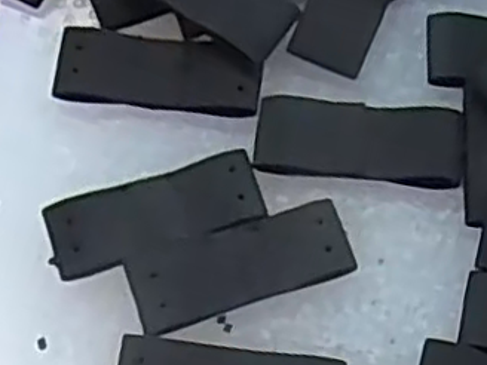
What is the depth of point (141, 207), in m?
0.276
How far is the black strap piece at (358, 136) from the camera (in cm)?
28.9
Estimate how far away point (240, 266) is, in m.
0.273
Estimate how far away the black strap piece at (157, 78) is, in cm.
29.7
